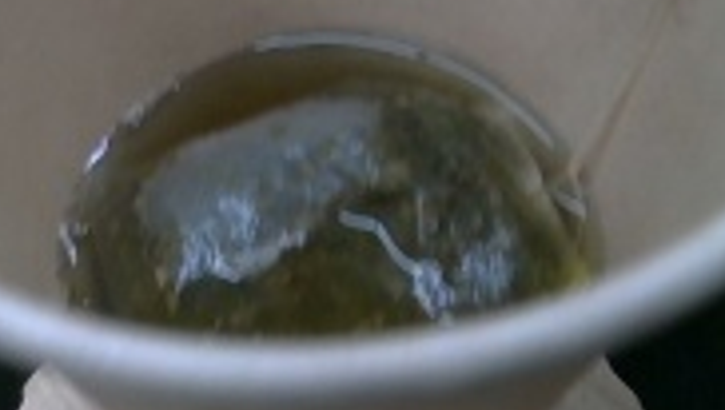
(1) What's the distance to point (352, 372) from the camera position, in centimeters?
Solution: Depth: 3.9 cm.
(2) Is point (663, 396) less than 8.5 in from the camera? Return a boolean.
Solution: true
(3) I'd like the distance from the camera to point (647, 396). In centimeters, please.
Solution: About 9.9 cm.
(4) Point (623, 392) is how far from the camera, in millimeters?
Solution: Around 127 mm.
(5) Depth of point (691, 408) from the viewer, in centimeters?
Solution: About 8.9 cm.
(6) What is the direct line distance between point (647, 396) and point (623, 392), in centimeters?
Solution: Estimated: 2.9 cm.
